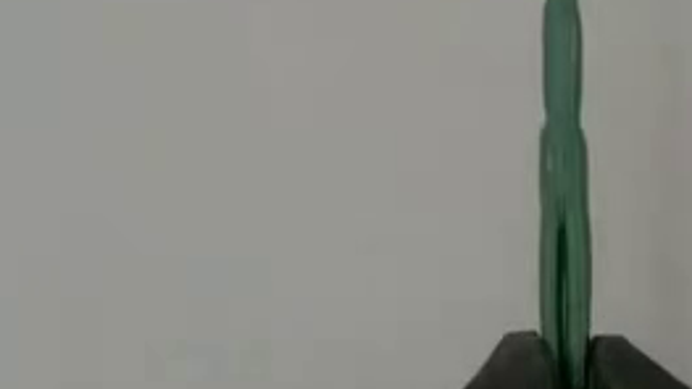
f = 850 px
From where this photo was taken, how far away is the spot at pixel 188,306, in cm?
20.3

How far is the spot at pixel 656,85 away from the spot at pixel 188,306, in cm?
11.8

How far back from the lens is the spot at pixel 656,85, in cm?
18.3

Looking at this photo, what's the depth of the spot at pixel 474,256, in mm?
186

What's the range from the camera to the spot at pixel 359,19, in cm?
20.8

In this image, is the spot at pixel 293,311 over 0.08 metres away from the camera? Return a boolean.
True

